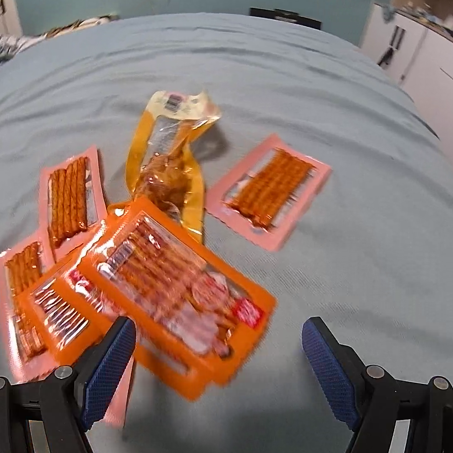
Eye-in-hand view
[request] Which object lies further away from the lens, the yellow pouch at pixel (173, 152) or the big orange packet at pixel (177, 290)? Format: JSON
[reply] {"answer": "yellow pouch"}
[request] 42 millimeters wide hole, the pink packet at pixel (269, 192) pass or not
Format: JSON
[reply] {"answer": false}
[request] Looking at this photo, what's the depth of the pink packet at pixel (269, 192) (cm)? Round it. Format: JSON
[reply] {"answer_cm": 19}
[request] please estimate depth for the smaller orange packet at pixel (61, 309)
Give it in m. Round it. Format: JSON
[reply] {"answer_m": 0.13}
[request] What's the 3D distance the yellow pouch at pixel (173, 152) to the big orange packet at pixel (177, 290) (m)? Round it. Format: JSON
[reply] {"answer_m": 0.10}
